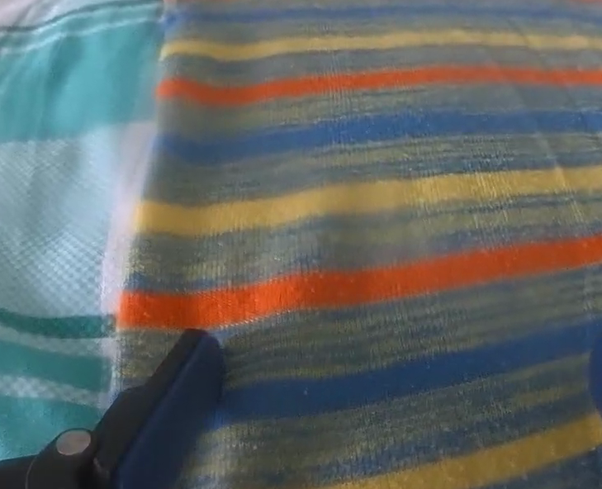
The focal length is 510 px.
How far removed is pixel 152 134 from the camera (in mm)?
173

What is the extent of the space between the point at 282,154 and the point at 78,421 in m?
0.10

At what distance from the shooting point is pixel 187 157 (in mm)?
158

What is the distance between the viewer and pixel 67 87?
195mm

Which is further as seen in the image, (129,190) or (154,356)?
(129,190)

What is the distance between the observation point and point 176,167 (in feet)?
0.51

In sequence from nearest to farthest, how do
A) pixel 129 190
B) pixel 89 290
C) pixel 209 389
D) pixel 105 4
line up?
pixel 209 389, pixel 89 290, pixel 129 190, pixel 105 4

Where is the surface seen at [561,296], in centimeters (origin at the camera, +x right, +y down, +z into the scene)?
(6.9, 1.5, 12.5)

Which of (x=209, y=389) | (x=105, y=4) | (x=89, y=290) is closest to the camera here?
(x=209, y=389)

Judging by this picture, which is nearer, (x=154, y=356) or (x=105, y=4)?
(x=154, y=356)

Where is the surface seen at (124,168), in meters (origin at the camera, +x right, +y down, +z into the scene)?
(-0.061, -0.024, 0.166)

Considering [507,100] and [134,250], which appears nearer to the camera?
[134,250]

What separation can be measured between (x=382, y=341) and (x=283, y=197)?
5.1 cm

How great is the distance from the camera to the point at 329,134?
0.529 ft

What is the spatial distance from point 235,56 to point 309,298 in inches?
4.26

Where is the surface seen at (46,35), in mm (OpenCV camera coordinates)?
(-136, -101, 223)

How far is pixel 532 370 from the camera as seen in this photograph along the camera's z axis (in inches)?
4.51

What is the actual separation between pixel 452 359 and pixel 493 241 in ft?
0.12

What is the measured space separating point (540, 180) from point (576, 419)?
0.08 meters

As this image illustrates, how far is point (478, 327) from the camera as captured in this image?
12.2 centimetres

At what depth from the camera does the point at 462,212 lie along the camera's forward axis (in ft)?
0.46

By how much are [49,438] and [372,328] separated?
0.292ft

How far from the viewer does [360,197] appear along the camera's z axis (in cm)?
14.6
